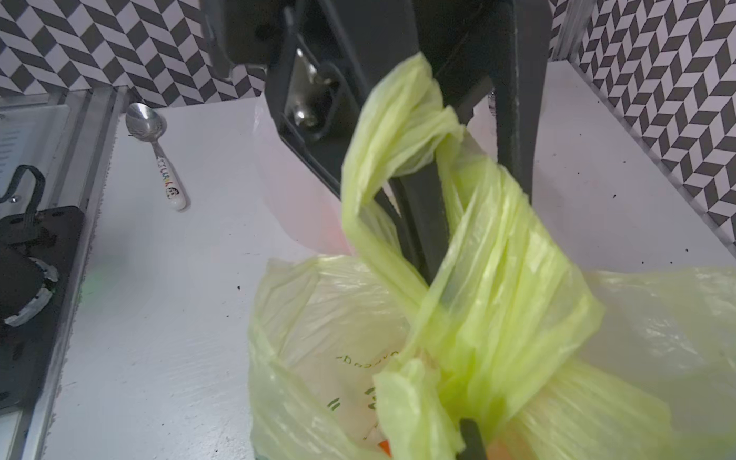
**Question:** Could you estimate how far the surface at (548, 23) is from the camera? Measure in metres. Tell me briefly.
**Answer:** The surface at (548, 23) lies at roughly 0.103 m from the camera.

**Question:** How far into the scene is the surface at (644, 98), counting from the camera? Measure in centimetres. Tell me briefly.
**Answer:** The surface at (644, 98) appears at a camera distance of 49.0 cm.

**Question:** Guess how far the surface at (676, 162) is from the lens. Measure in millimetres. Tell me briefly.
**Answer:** The depth of the surface at (676, 162) is 447 mm.

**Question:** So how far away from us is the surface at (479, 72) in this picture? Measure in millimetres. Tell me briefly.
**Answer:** The surface at (479, 72) is at a depth of 110 mm.

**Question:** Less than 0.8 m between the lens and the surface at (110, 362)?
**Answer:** yes

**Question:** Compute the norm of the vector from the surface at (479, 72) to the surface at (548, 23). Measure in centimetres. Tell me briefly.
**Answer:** The surface at (479, 72) and the surface at (548, 23) are 2.5 cm apart.

